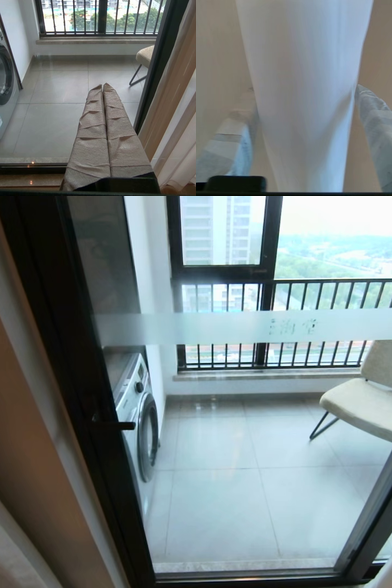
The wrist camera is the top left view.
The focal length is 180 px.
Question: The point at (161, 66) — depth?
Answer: About 23.2 inches

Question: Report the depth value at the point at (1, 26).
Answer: About 44.5 inches

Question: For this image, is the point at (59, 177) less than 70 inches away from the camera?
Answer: Yes

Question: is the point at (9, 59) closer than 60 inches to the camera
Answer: Yes

